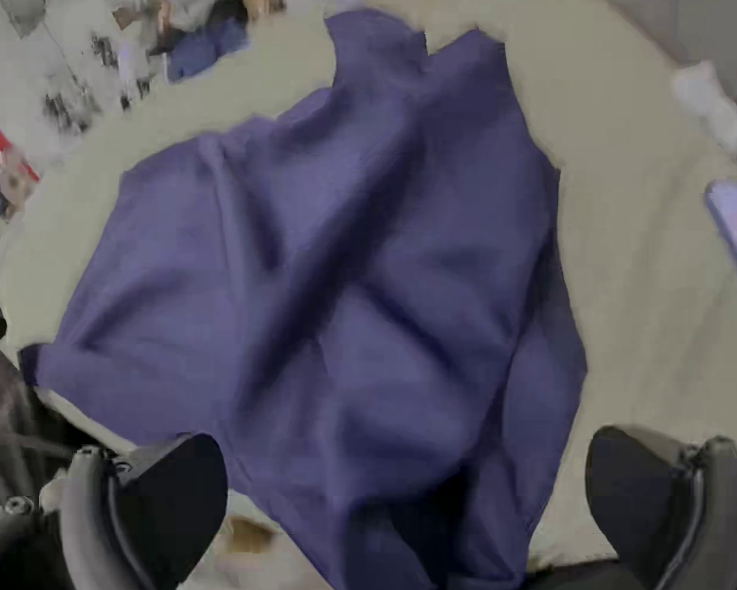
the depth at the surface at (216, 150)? 34.6 centimetres
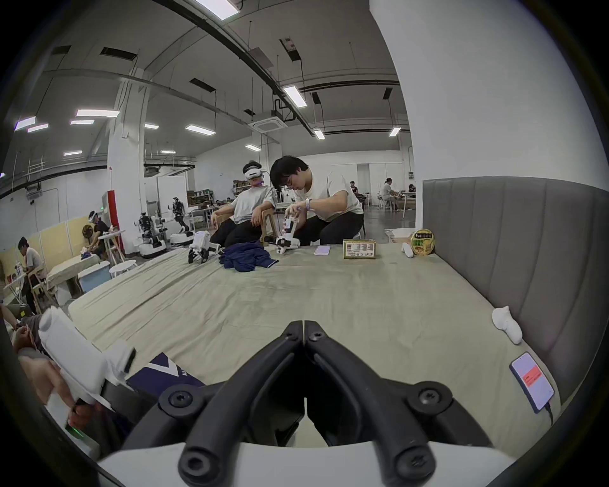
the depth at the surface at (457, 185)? 52.1 centimetres
